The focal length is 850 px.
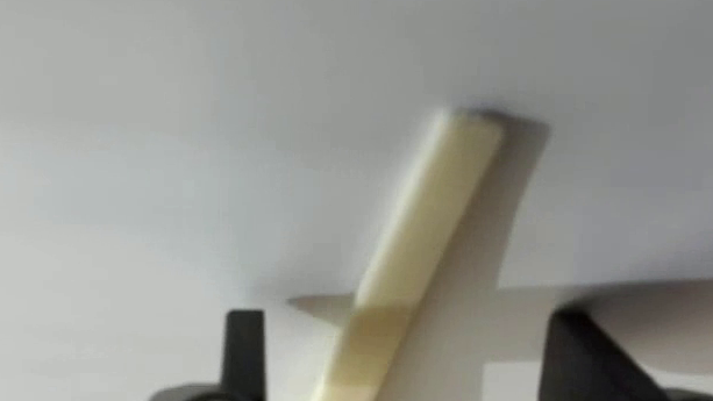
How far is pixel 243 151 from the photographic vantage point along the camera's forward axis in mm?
135

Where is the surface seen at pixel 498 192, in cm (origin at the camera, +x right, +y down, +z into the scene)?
(2.2, -0.1, 14.3)

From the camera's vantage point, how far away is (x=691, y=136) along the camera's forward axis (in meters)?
0.135

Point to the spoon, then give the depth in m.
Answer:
[407,277], 0.152 m

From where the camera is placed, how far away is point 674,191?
143mm

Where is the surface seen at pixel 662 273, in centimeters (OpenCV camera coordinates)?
(5.3, 1.3, 15.9)

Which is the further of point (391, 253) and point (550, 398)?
point (550, 398)

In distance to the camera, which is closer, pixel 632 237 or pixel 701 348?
pixel 632 237

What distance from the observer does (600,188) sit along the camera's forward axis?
143 mm

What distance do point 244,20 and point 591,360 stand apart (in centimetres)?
8.2

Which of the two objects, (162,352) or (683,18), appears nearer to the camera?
(683,18)

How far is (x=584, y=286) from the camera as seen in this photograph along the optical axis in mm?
162

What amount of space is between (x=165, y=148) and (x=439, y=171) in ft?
0.140

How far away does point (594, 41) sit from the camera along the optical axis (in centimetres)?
12.1

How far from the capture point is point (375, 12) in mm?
116

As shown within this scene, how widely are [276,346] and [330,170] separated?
0.053 metres

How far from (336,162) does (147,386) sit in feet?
0.274

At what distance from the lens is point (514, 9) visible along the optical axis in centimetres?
11.7
